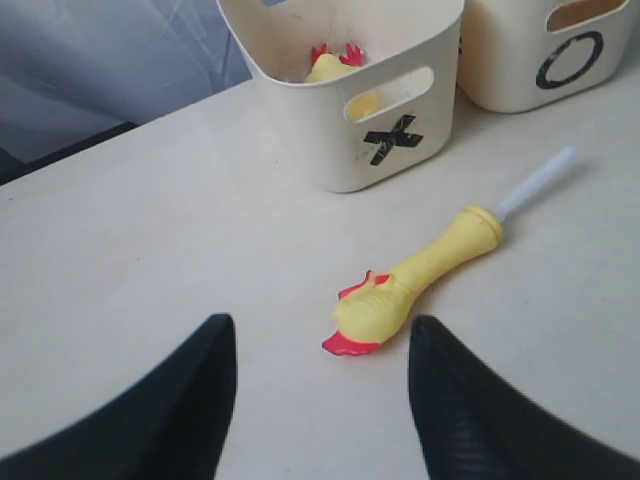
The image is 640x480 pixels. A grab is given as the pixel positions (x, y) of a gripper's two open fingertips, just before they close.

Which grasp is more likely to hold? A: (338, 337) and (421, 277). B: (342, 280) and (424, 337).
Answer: B

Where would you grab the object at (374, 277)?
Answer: [[379, 265], [429, 307]]

